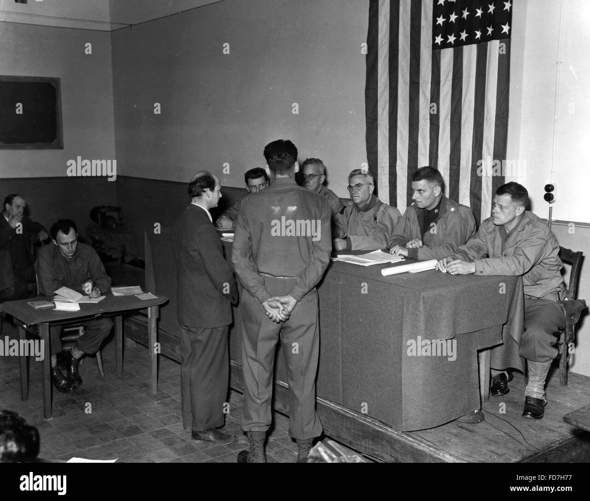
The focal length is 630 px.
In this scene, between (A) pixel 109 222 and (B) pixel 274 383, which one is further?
(A) pixel 109 222

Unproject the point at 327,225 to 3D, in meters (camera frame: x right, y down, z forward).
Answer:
(0.19, -0.15, 3.70)

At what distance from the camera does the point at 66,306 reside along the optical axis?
4737mm

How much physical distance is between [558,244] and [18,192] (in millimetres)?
8999

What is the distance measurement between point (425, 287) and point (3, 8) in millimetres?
9592

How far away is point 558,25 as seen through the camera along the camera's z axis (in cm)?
509

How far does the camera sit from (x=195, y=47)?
369 inches

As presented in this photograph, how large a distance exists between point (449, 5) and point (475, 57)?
557 mm

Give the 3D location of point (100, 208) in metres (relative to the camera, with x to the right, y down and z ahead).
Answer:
(-3.35, -0.72, 10.78)

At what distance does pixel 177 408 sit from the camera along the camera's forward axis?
16.0ft

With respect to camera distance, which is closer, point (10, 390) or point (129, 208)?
point (10, 390)

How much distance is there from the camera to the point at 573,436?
151 inches

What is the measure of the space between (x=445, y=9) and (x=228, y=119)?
3968 mm

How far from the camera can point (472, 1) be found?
547 cm

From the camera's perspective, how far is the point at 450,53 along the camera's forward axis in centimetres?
579

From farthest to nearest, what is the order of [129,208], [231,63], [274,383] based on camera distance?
[129,208] → [231,63] → [274,383]

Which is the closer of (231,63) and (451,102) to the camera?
(451,102)

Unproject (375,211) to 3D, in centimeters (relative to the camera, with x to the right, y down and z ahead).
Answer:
(71, -35, 558)

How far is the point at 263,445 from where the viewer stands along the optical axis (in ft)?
12.5

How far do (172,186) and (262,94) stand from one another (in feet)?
8.94

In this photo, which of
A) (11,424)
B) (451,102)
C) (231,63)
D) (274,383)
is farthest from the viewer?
(231,63)

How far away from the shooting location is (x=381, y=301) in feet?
12.3

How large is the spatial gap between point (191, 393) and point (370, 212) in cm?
230
